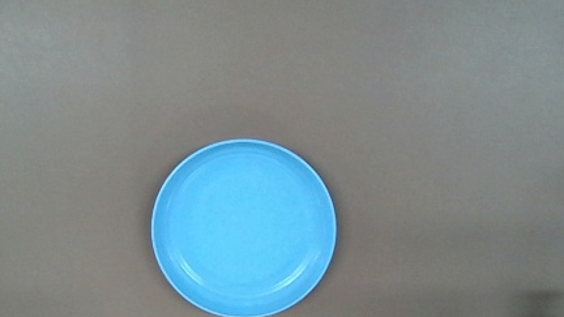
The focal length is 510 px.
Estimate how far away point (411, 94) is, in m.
0.532
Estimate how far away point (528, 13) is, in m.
0.511
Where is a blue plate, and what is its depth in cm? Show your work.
Position in the image: (244, 215)
Edges: (152, 228), (336, 228)
Apparent size = 336 - 152 = 184 px
Real size ≈ 20.0 cm
Distance = focal length · real size / apparent size = 510 · 20.0 / 184 = 55.4 cm
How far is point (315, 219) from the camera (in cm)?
55.4
